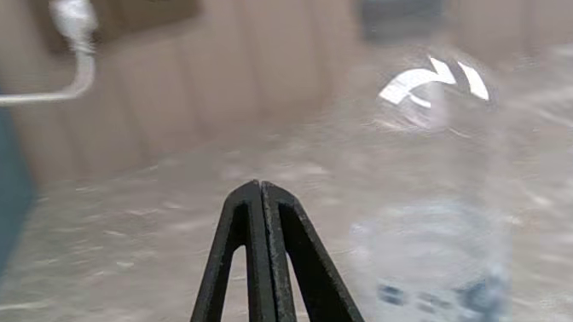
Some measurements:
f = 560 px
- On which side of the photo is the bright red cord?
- The cord is white, not red; it's on the left
- For this image, determine the depth of the spot at <129, 212>.
- 55.9 cm
- how far between the bottle at pixel <434, 249> and the spot at <185, 54>
- 45.7 cm
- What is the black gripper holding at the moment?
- The gripper is not holding anything.
- Could you check which is nearer to the camera, the spot at <390, 281> or the spot at <216, 84>?
- the spot at <390, 281>
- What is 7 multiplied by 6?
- 42
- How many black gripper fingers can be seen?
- Two
- How far is the bottle at pixel <434, 249> from me, looking through this camera?
- 22.3 cm
